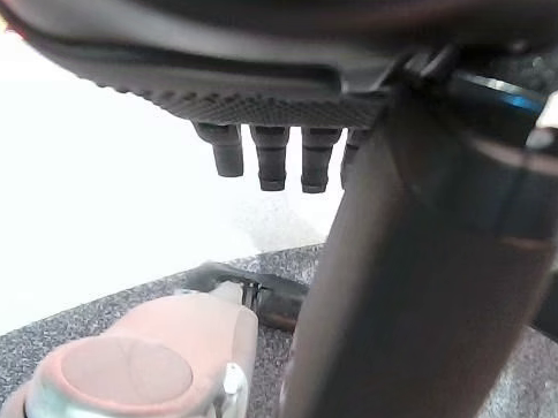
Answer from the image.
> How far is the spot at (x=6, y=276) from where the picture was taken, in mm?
approximately 474 millimetres
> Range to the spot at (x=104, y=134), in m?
approximately 0.518 metres
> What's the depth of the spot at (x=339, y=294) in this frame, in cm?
approximately 6.4 centimetres
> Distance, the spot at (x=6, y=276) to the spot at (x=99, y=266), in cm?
approximately 11.5 centimetres
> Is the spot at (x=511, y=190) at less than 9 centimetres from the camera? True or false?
true
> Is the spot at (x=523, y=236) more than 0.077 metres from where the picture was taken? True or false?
false
